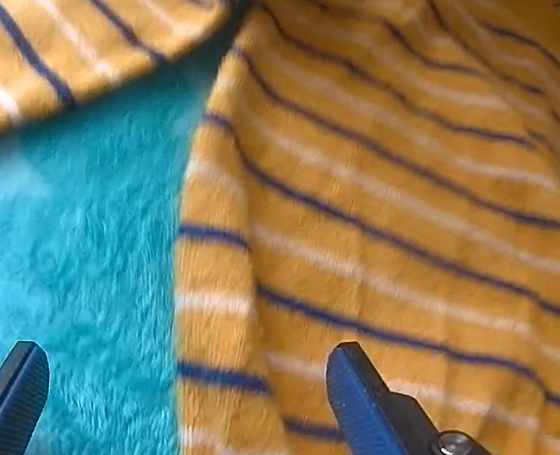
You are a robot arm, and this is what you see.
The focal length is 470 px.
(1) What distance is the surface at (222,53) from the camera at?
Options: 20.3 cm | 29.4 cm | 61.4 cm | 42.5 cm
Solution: 20.3 cm
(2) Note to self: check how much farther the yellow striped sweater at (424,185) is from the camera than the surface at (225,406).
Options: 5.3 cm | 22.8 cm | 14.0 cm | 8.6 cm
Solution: 8.6 cm
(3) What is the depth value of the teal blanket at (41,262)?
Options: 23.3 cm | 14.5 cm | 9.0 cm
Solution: 14.5 cm
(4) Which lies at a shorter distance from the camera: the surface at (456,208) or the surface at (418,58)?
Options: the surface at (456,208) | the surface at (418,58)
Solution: the surface at (456,208)
